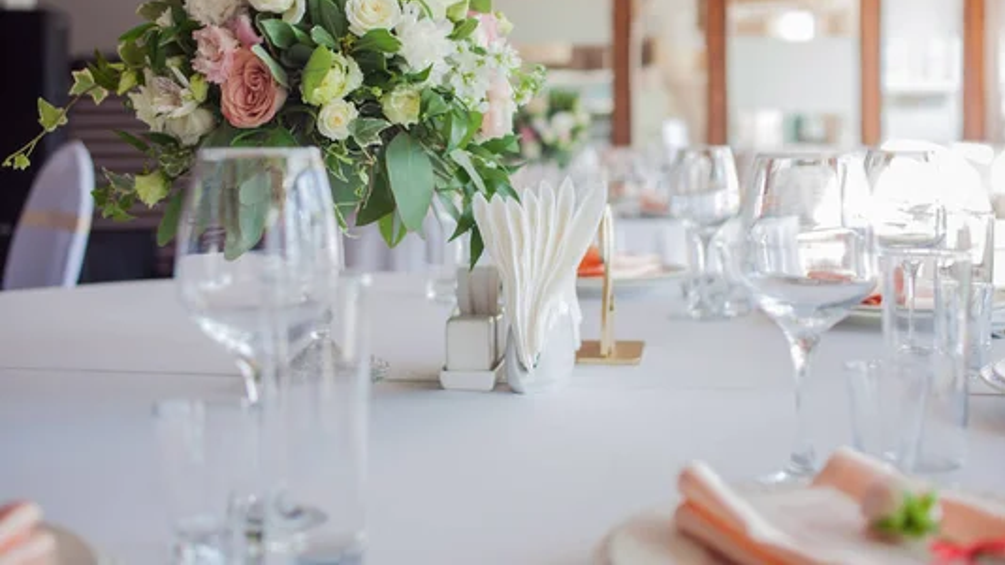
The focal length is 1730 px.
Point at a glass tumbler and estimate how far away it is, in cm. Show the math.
Location: (889, 409)
Endpoints: (881, 360), (898, 469)
Apparent size = sqrt((898 - 881)**2 + (469 - 360)**2) = 110 px
Real size ~ 7.1 cm
Depth = focal length * real size / apparent size = 1730 * 7.1 / 110 = 111.7 cm
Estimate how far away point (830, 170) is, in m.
1.159
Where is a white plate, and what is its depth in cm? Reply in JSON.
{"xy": [996, 306], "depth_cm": 156.7}
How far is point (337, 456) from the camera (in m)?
0.963
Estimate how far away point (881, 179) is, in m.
1.418
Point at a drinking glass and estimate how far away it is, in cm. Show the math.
Location: (806, 260)
Endpoints: (798, 479), (810, 155)
Apparent size = sqrt((810 - 798)**2 + (479 - 155)**2) = 324 px
Real size ~ 21.1 cm
Depth = focal length * real size / apparent size = 1730 * 21.1 / 324 = 112.7 cm
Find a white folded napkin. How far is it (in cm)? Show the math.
Location: (539, 257)
Endpoints: (526, 368), (548, 185)
Apparent size = sqrt((548 - 526)**2 + (368 - 185)**2) = 184 px
Real size ~ 14.1 cm
Depth = focal length * real size / apparent size = 1730 * 14.1 / 184 = 132.6 cm
